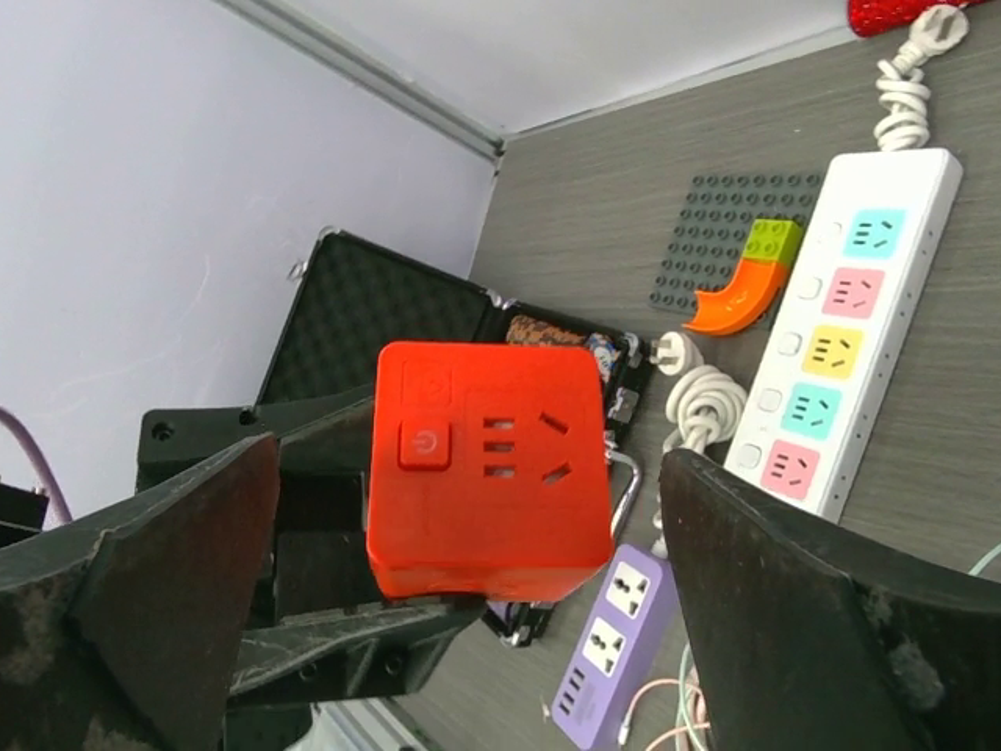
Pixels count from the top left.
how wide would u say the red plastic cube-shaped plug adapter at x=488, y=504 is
5.8 centimetres.
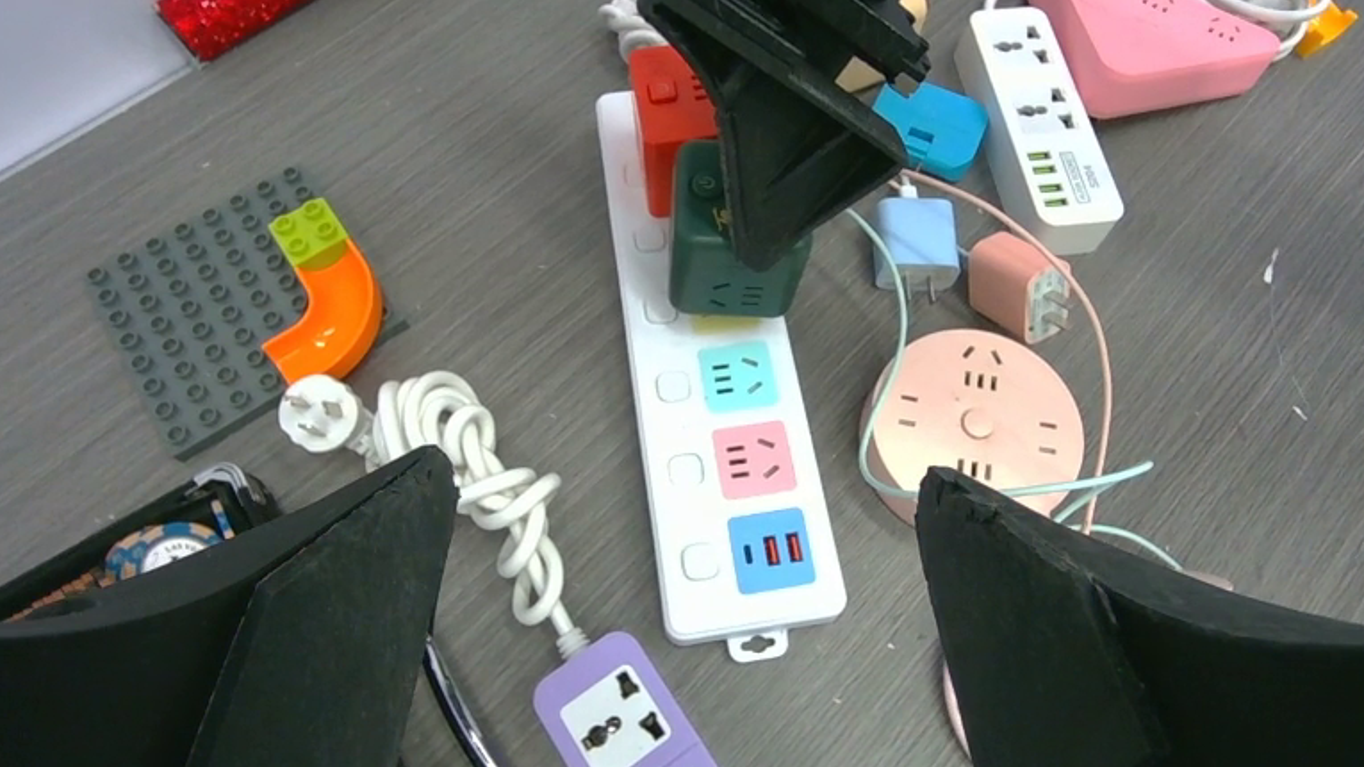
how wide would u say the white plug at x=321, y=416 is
4.0 centimetres.
